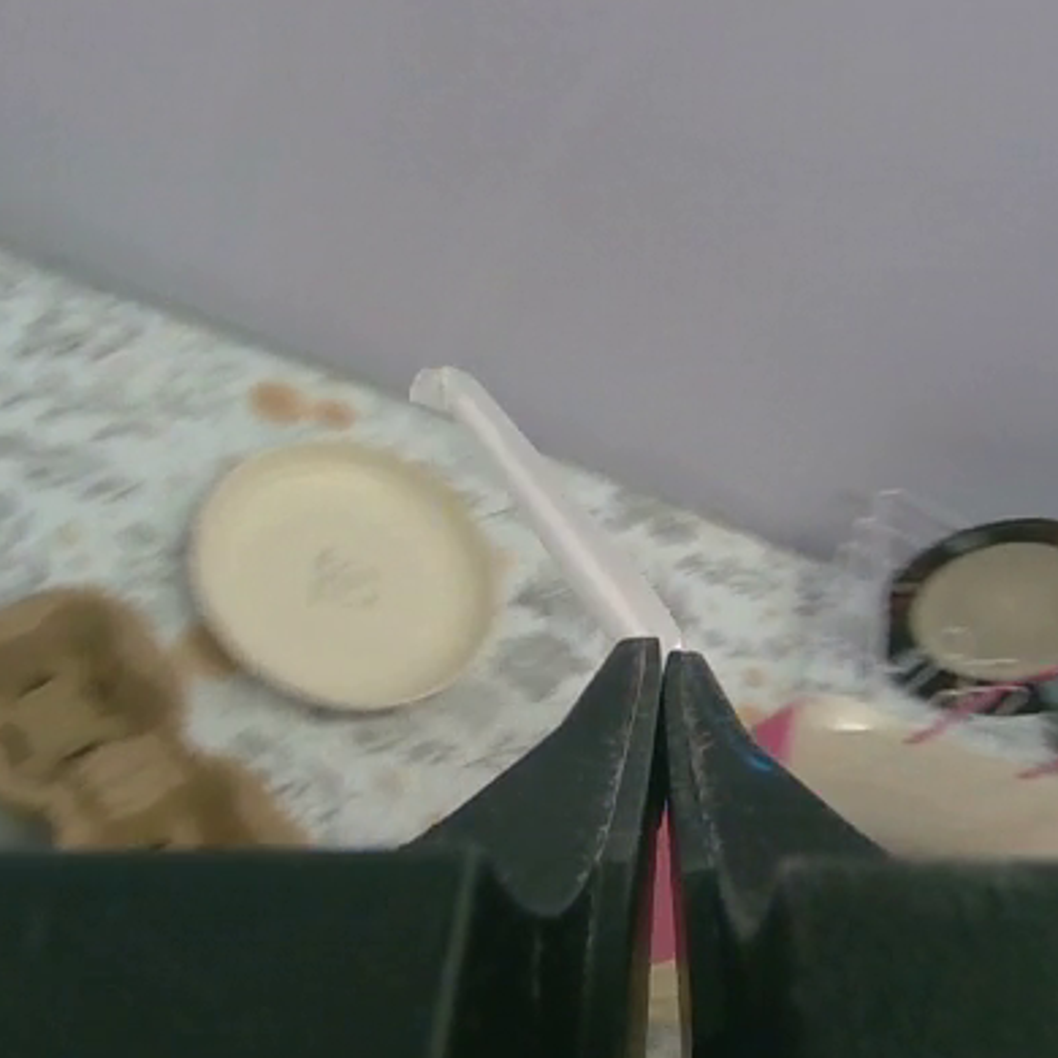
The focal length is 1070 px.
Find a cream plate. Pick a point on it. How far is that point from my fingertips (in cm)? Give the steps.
Where the fingertips would meet: pixel (660, 667), depth ~ 14.9 cm
Cream plate: pixel (345, 581), depth ~ 70.2 cm
Forward = object depth - fingertip depth = 70.2 - 14.9 = 55.3 cm
Right of the fingertips ~ -21.3 cm
Down from the fingertips ~ 1.0 cm
Total distance = sqrt(forward**2 + right**2 + down**2) = sqrt(55.3**2 + (-21.3)**2 + 1.0**2) = 59.3 cm
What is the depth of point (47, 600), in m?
0.540
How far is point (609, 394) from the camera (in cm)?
83.6
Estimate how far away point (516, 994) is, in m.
0.044
